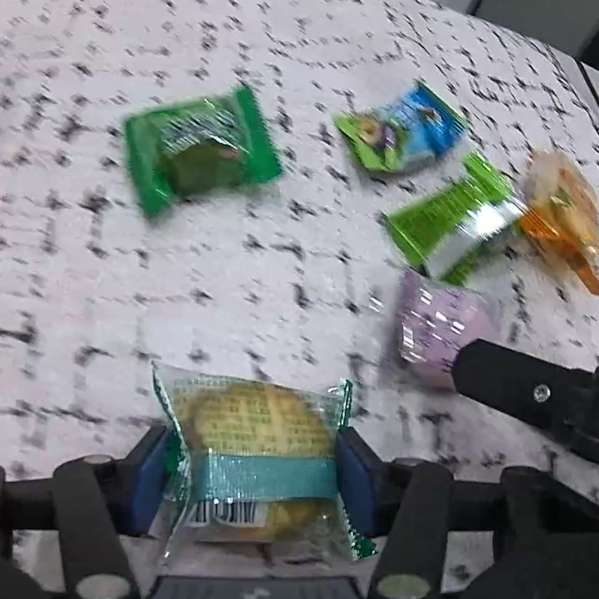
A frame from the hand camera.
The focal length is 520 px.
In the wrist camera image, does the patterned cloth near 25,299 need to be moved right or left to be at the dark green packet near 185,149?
Right.
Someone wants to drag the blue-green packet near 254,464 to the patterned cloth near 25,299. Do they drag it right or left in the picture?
Left.
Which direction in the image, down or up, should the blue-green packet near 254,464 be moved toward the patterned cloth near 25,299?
Up.
